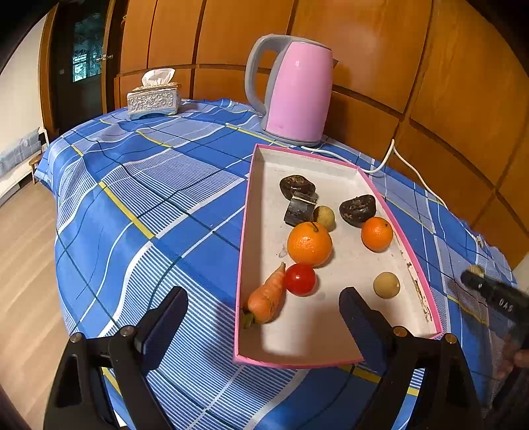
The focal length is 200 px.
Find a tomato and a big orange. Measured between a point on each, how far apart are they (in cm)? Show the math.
Tomato: at (300, 277), depth ≈ 15.1 cm
Big orange: at (309, 245), depth ≈ 16.7 cm
Offset in the image plane ≈ 2.5 cm
Depth offset = 16.7 − 15.1 = 1.6 cm
Straight-line distance = √(offset in the image plane² + depth offset²) = √(2.5² + 1.6²) = 3.0 cm
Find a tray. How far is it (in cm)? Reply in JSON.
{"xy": [307, 333], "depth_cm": 14.0}
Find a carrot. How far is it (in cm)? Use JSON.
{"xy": [261, 305], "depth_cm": 12.9}
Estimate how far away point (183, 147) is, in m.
0.339
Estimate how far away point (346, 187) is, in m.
0.315
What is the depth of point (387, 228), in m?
0.196
